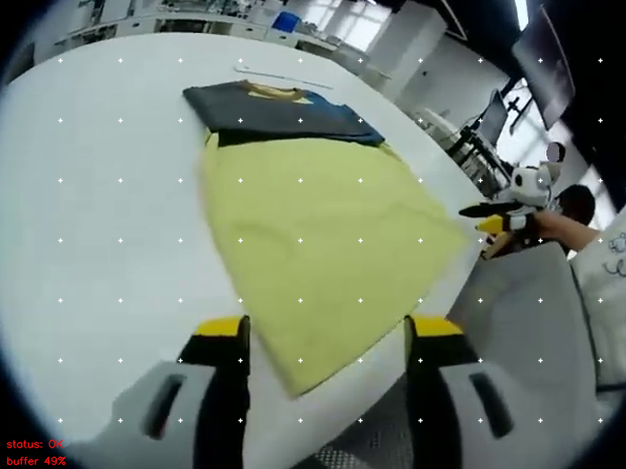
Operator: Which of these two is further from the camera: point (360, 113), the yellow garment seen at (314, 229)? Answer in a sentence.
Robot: My answer is point (360, 113).
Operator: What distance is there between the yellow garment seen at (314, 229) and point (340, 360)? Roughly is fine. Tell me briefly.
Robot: About 116 millimeters apart.
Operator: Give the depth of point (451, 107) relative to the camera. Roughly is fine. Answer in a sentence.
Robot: It's roughly 3518 millimeters from the lens.
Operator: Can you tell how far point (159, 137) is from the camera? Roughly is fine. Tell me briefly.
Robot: Maybe 189 millimeters.
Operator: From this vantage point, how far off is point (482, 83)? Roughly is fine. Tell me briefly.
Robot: About 2816 millimeters.
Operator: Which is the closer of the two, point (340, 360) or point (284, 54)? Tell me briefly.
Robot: Closer: point (340, 360)
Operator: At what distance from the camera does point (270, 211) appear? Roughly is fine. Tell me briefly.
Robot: Maybe 196 millimeters.
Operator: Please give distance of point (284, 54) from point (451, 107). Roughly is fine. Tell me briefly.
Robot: Around 4610 millimeters.
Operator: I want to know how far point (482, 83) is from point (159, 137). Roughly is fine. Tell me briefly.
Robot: Somewhere around 5418 millimeters.
